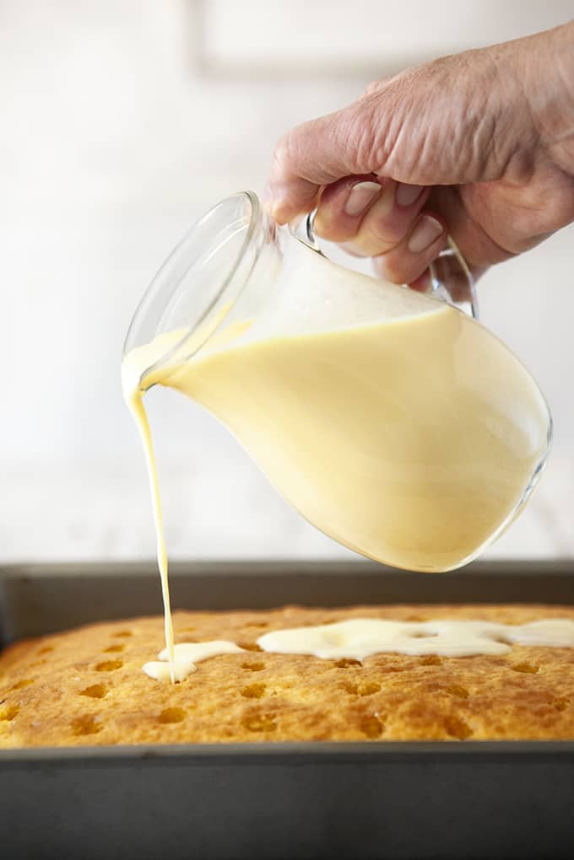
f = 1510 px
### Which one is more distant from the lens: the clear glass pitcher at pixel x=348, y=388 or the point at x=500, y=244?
The point at x=500, y=244.

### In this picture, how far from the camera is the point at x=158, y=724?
Approximately 21.2 inches.

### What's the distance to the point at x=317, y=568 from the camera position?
Approximately 27.8 inches.

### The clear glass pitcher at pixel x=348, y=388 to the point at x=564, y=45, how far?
Approximately 5.6 inches.

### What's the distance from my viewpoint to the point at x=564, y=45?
Approximately 20.8 inches.

